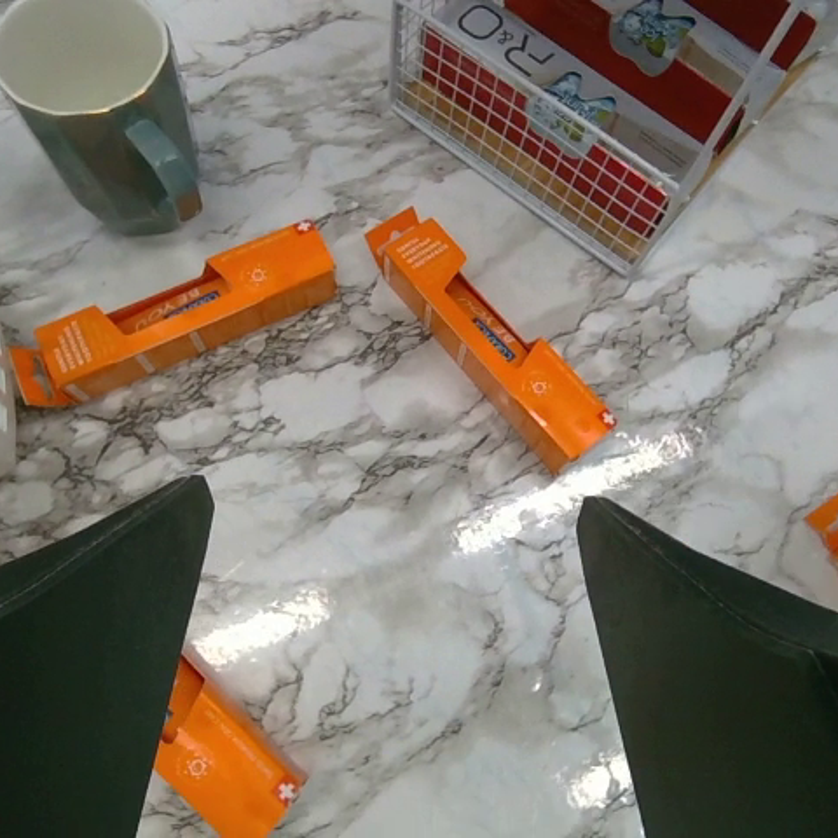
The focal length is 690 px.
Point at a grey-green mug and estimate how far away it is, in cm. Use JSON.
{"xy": [86, 68], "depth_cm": 33.5}
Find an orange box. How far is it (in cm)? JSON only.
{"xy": [524, 379], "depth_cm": 36.1}
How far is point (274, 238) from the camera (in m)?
0.376
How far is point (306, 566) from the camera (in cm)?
35.5
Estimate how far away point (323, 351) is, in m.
0.396
